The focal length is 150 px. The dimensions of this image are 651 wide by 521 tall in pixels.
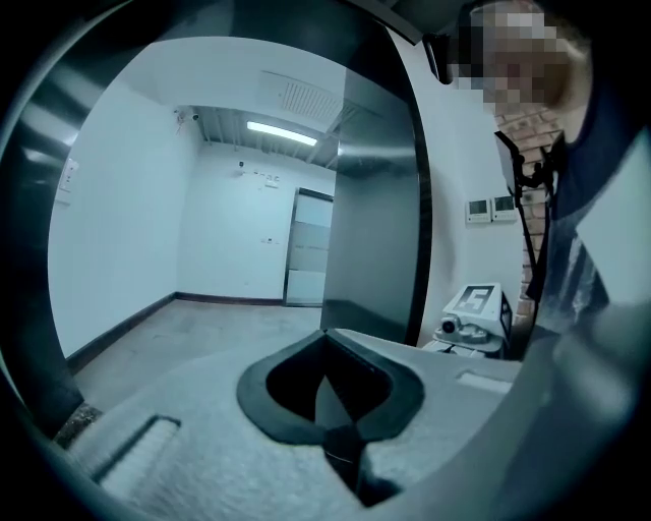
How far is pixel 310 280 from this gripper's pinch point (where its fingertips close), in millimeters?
3289

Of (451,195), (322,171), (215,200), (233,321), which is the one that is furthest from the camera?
(322,171)

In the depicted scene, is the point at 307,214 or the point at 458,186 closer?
the point at 458,186

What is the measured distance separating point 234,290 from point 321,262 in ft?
6.327

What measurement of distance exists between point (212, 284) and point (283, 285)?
141.6cm

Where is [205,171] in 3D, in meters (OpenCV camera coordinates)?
(-2.452, -1.731, 2.422)

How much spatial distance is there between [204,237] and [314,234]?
2.255 meters

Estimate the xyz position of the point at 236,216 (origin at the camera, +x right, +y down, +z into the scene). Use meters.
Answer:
(-1.755, -0.780, 2.710)

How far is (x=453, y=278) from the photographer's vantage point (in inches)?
15.04

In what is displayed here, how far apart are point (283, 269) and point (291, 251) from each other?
1.318 ft

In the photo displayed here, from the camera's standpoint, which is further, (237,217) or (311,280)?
(311,280)

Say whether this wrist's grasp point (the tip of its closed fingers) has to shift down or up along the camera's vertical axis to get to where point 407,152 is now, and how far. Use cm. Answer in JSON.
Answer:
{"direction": "up", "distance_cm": 31.1}

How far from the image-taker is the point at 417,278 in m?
0.283

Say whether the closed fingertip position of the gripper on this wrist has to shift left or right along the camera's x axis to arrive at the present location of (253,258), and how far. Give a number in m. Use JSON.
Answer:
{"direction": "left", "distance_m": 1.428}

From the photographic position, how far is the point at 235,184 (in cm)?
268.4

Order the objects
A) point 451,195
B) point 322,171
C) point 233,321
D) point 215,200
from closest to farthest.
point 451,195, point 233,321, point 215,200, point 322,171

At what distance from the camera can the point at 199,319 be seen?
1815 mm

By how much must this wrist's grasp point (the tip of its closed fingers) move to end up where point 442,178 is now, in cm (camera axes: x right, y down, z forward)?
(32.7, -27.5, 23.8)

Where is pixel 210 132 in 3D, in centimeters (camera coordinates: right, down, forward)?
(-239.1, -254.7, 218.3)

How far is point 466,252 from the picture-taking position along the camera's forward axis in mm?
418

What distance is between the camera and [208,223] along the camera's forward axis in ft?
8.177

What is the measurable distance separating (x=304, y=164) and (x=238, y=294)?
3184mm

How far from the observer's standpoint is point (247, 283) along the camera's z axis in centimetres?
279.4

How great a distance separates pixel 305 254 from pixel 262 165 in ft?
7.151

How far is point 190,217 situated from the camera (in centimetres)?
234.4

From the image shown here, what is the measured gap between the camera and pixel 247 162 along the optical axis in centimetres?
276.2
